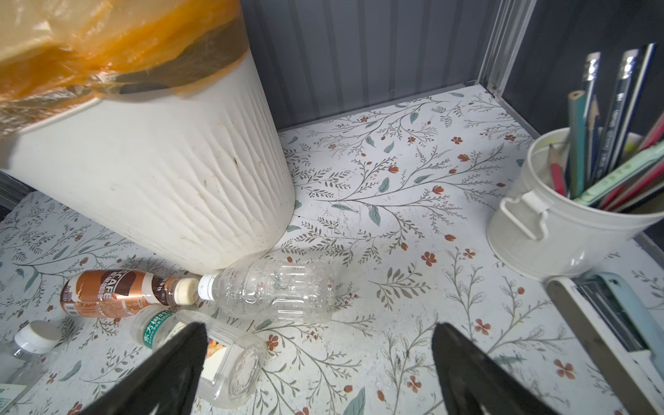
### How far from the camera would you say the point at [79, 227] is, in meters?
Approx. 0.468 m.

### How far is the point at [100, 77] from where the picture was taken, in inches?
Approx. 5.2 in.

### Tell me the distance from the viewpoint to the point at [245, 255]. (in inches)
Approx. 12.2 in.

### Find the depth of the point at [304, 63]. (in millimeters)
Approx. 454 mm.

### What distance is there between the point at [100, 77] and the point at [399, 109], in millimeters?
Approx. 454 mm.

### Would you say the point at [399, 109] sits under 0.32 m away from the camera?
Nope.

